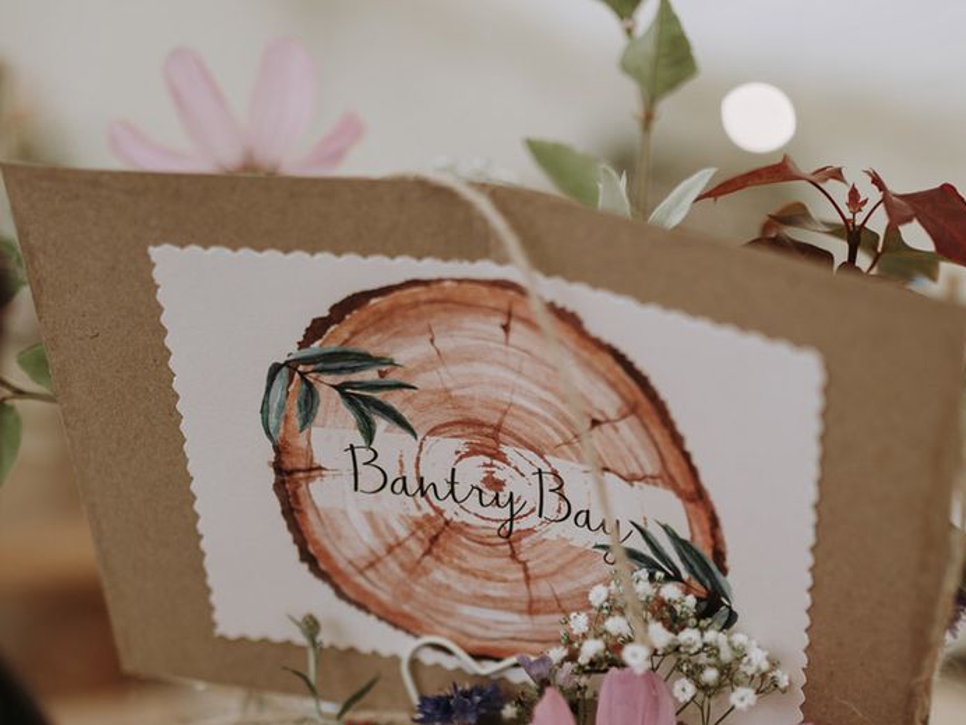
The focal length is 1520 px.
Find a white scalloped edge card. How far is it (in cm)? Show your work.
Pixel: (479, 451)
Edge pixels: (183, 407), (814, 502)
Apparent size = √((814 − 183)² + (502 − 407)²) = 638 px
Physical size ≈ 14.5 cm
Distance from the camera = focal length × physical size ÷ apparent size = 1520 × 14.5 ÷ 638 = 34.5 cm
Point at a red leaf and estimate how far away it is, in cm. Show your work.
Pixel: (774, 176)
Edge pixels: (697, 197), (841, 168)
Apparent size = √((841 − 697)² + (197 − 168)²) = 147 px
Physical size ≈ 3.4 cm
Distance from the camera = focal length × physical size ÷ apparent size = 1520 × 3.4 ÷ 147 = 35.2 cm
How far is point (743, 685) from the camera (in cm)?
33.5
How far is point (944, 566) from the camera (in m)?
0.311
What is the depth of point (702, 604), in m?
0.340
